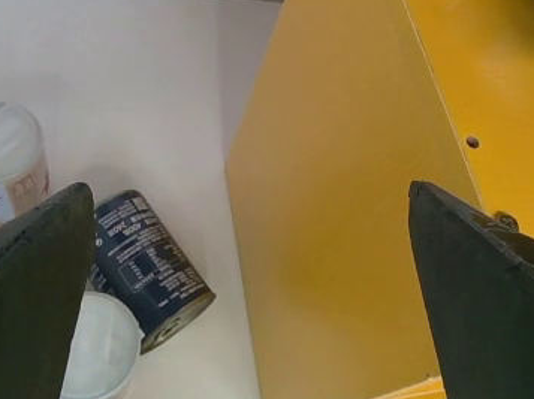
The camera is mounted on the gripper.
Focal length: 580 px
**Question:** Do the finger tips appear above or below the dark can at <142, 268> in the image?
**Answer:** The finger tips appear above the dark can at <142, 268> in the image.

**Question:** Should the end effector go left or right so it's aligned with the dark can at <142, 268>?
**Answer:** Pretty sure it's left.

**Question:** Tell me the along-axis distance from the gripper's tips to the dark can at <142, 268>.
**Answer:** 4.6 inches or so.

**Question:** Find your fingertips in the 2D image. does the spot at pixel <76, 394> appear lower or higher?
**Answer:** The spot at pixel <76, 394> is lower in the 2D image.

